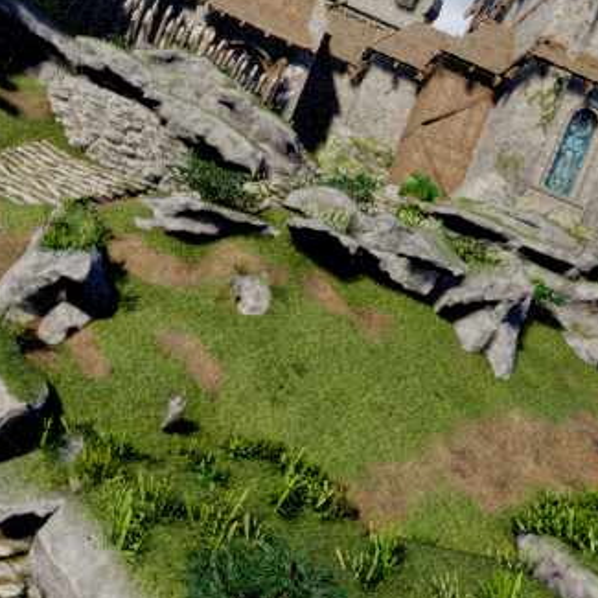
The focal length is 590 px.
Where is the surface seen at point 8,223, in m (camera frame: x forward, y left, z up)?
(13.89, 6.94, 1.81)

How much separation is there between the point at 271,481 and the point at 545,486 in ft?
21.8

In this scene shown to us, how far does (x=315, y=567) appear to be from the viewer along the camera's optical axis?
8501 mm

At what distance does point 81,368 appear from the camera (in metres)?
11.6

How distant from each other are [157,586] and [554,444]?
1117 centimetres

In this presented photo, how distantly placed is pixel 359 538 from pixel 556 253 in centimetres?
1615

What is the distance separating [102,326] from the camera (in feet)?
41.6

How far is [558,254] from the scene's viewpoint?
74.2 ft

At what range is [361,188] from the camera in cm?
1687

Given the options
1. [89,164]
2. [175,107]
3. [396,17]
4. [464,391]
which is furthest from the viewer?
[396,17]

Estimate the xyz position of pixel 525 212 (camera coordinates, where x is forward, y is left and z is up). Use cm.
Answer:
(2335, -893, 345)

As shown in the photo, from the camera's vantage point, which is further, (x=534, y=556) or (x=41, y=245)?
(x=41, y=245)

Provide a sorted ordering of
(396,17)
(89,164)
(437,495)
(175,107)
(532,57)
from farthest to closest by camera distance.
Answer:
(396,17) > (532,57) > (175,107) > (89,164) > (437,495)

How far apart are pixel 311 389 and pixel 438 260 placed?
557 centimetres

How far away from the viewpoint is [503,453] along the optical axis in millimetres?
14159

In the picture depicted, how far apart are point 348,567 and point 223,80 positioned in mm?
18420

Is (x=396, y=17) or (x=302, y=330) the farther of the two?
(x=396, y=17)

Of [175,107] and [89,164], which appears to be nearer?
[89,164]

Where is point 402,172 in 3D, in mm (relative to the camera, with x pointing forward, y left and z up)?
(27560, -4817, 5986)

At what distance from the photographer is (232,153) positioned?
70.7 feet

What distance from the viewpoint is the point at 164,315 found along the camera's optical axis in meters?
13.4

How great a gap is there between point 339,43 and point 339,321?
2316 cm

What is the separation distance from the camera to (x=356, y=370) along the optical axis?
14.5 m
